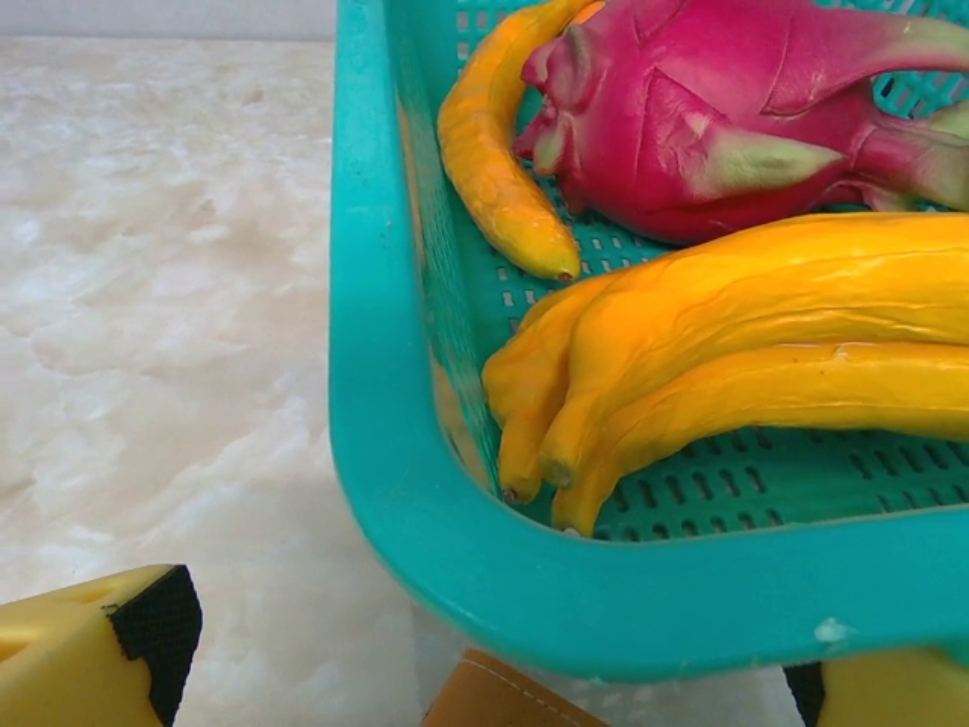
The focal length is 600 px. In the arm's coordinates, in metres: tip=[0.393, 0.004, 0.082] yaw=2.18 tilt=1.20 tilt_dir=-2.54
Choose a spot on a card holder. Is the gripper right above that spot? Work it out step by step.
Card holder: at (507, 698)
Where the gripper would land: (488, 595)
Error right in the image ~ 0.006 m
Error up in the image ~ 0.000 m
Image right, in the arm's axes = (cos(yaw), sin(yaw)) = (cos(2.18), sin(2.18)) = (-0.572, 0.820)
Image up, in the arm's axes = (-sin(yaw), cos(yaw)) = (-0.820, -0.572)
Move = error right * image right + error up * image up = 0.006 * (-0.572, 0.820) + 0.000 * (-0.820, -0.572) = (-0.003, 0.005) m
New position = tip + move = (0.393, 0.004) + (-0.003, 0.005) = (0.390, 0.009) m
Distance to move = sqrt((-0.003)**2 + 0.005**2) = 0.006 m
Lined up (within 0.02 m)? 0.006 < 0.02, so yes
